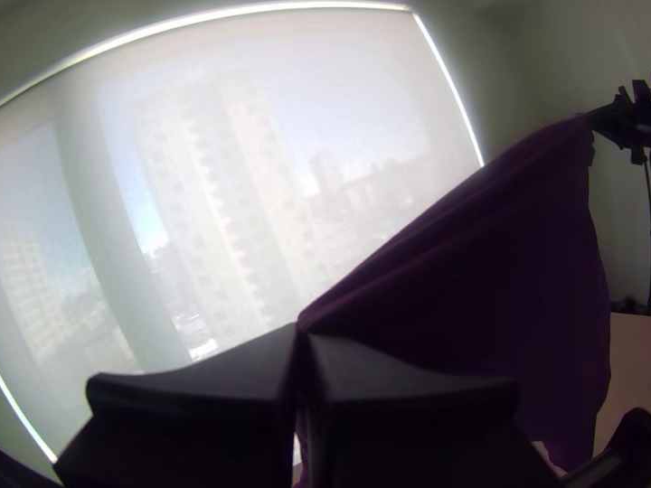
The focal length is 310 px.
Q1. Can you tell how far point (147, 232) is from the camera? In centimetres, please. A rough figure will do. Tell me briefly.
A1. It's about 69 centimeters away.

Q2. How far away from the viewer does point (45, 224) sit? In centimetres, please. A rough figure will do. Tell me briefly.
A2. Approximately 57 centimeters.

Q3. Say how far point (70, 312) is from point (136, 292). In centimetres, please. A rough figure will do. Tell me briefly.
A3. About 20 centimeters, straight-line.

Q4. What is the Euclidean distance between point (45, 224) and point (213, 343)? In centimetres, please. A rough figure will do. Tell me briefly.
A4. ~57 centimeters

